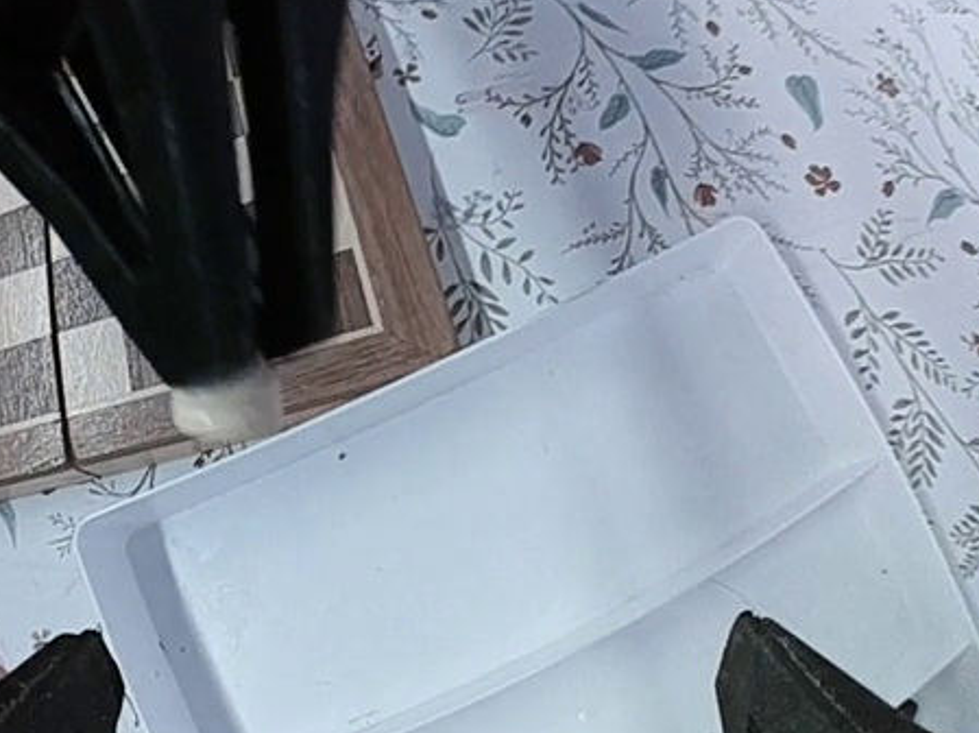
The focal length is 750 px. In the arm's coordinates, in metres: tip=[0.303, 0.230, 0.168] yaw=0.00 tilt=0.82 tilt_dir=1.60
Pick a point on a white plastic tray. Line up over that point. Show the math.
White plastic tray: pixel (441, 607)
Going straight down, the gripper lands at: (432, 619)
Error right in the picture ≈ 0.003 m
Error up in the picture ≈ 0.004 m
Picture right, in the arm's axes = (cos(yaw), sin(yaw)) = (cos(0.00), sin(0.00)) = (1.000, 0.000)
Picture up, in the arm's axes = (-sin(yaw), cos(yaw)) = (0.000, 1.000)
Move = error right × picture right + error up × picture up = 0.003 × (1.000, 0.000) + 0.004 × (0.000, 1.000) = (0.003, 0.004) m
Goal = tip + move = (0.303, 0.230) + (0.003, 0.004) = (0.306, 0.234) m
Length of the move = √(0.003² + 0.004²) = 0.005 m
Lined up to begin with (within 0.02 m)? 0.005 < 0.02, so yes
